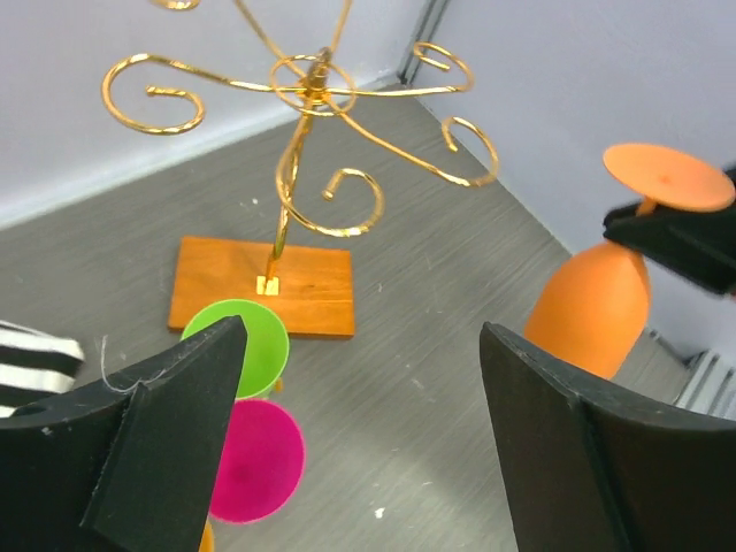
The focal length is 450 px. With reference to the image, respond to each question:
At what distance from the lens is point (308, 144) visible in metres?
0.703

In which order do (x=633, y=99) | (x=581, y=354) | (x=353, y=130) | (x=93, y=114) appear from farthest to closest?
1. (x=353, y=130)
2. (x=633, y=99)
3. (x=93, y=114)
4. (x=581, y=354)

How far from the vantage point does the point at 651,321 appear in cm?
76.2

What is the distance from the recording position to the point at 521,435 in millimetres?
110

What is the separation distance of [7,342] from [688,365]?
0.924 meters

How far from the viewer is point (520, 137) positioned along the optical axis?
78.7 cm

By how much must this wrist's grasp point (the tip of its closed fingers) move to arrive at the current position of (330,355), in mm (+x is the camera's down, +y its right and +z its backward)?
(77, -43, -396)

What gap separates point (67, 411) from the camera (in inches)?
2.78

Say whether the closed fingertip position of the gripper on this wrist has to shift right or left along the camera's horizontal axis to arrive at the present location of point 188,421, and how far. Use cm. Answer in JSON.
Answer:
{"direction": "left", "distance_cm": 3.9}

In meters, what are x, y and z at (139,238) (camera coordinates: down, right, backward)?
(-0.049, -0.281, -0.550)

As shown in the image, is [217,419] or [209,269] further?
[209,269]

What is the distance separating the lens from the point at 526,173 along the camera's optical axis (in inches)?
31.94

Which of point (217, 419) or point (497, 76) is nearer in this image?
point (217, 419)

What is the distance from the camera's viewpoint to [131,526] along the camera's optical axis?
8.0 cm

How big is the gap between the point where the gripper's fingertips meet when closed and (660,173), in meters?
0.236

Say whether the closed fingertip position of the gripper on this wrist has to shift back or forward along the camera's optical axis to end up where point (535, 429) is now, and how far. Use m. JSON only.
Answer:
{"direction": "back", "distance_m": 0.049}

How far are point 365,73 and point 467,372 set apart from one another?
55.7 centimetres

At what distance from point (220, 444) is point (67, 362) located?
0.415 metres

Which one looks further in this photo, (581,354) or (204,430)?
(581,354)

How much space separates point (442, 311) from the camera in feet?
2.044

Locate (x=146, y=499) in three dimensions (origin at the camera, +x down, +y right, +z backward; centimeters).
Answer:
(4.1, -4.1, -8.3)

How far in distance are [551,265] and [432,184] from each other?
232mm

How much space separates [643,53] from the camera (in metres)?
0.597

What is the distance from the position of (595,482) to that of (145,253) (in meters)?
0.564

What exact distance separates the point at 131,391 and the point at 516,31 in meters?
0.792

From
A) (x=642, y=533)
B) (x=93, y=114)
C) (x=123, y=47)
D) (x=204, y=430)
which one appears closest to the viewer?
(x=642, y=533)

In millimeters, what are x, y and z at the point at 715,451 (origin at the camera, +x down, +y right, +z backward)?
(19, 38, -49)
